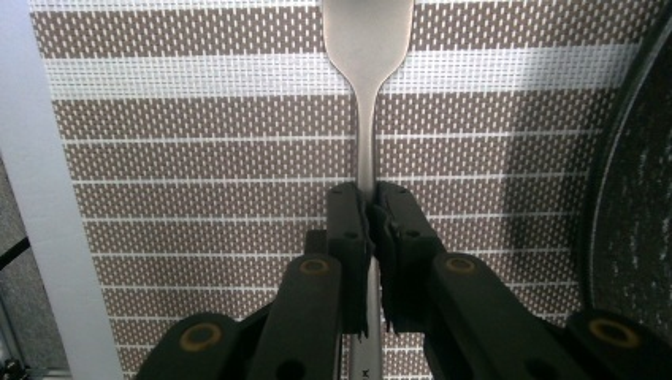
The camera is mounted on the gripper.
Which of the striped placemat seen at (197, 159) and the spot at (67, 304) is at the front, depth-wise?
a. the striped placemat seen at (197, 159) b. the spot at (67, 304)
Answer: a
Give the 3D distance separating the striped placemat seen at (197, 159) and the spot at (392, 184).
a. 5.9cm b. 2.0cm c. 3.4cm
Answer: a
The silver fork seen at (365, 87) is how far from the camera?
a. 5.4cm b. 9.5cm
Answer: b
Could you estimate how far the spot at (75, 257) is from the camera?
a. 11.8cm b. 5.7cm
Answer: a
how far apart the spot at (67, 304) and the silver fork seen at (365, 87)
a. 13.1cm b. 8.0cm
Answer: a
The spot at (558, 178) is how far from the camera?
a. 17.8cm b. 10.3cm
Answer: b
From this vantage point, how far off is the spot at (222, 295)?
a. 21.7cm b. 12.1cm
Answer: b
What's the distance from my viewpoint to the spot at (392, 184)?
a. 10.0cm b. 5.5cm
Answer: a
